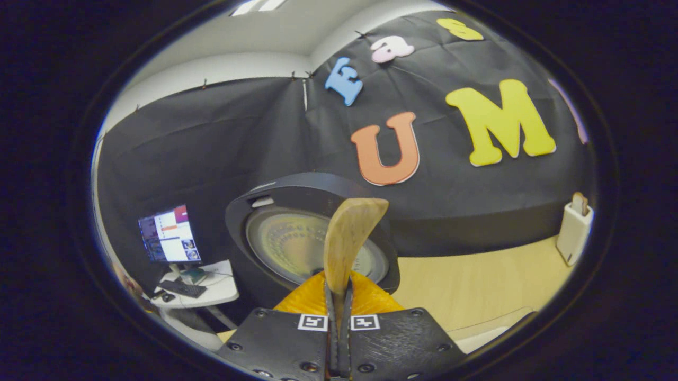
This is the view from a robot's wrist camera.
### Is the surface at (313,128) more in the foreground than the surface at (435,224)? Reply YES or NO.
NO

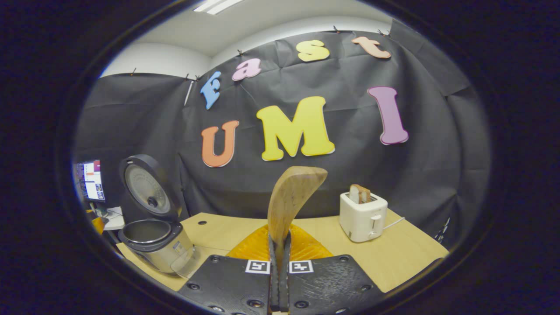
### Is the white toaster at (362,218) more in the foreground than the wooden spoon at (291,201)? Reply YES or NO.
NO

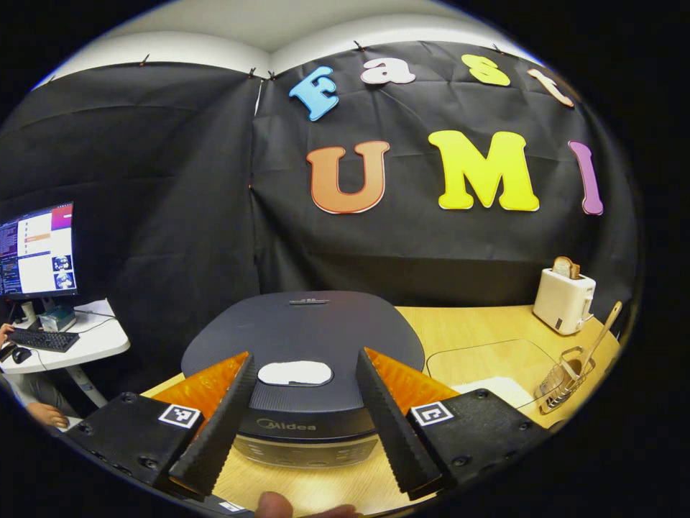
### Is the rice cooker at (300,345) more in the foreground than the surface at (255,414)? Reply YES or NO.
NO

